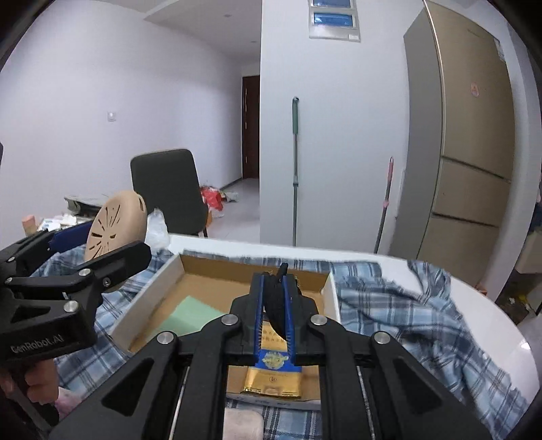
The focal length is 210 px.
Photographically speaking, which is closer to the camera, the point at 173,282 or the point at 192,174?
the point at 173,282

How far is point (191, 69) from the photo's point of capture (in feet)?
6.535

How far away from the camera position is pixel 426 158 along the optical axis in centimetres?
74.8

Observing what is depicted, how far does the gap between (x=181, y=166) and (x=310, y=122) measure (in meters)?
0.790

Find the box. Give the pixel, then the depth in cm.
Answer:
(148, 294), 23.6 cm

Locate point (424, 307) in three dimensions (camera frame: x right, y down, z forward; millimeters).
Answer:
(199, 104, 198)

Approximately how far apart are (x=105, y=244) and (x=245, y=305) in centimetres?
11.4

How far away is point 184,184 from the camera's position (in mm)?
1002

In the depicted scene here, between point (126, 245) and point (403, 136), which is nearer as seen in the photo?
point (126, 245)

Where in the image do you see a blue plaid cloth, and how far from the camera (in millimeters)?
(406, 304), 218 millimeters

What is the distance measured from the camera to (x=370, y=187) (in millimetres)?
1183

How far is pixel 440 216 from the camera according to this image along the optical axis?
68.9cm

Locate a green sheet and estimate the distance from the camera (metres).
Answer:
(190, 314), 0.238 metres

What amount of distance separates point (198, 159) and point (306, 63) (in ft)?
6.755

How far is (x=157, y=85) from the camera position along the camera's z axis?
5.162ft

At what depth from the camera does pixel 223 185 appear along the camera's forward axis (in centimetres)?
349.0

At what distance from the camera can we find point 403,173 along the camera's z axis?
3.544 ft

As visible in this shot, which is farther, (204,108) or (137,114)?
(204,108)

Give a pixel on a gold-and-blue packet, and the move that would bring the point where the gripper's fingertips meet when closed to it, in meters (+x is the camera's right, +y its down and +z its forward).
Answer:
(272, 372), offset (0.002, 0.106, 0.037)

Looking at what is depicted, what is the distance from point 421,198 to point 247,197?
2.631 metres

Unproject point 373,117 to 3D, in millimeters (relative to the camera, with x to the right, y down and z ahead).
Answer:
(618, -645, 1008)
